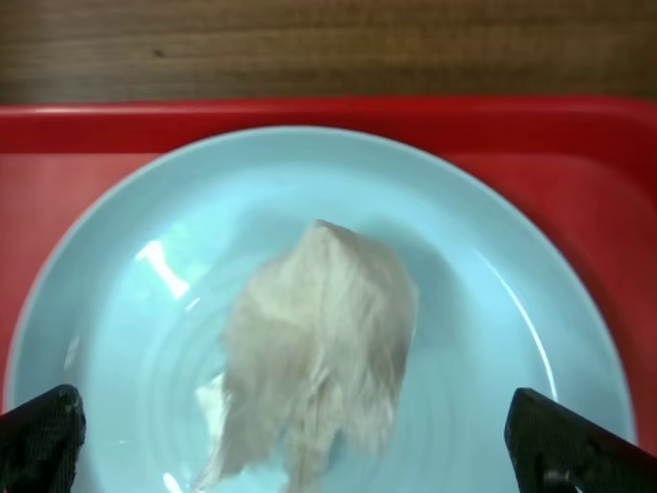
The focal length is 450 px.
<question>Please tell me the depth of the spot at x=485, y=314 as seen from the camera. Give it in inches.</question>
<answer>Its depth is about 5.3 in.</answer>
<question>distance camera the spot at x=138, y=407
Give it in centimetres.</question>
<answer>Roughly 15.1 cm from the viewpoint.</answer>
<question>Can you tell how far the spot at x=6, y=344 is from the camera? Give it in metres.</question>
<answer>0.158 m, roughly.</answer>
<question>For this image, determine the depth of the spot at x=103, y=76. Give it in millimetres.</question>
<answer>Its depth is about 154 mm.</answer>
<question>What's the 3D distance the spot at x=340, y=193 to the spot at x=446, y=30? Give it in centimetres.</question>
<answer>That's roughly 6.4 cm.</answer>
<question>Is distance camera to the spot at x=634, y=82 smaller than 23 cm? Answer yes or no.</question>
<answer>yes</answer>
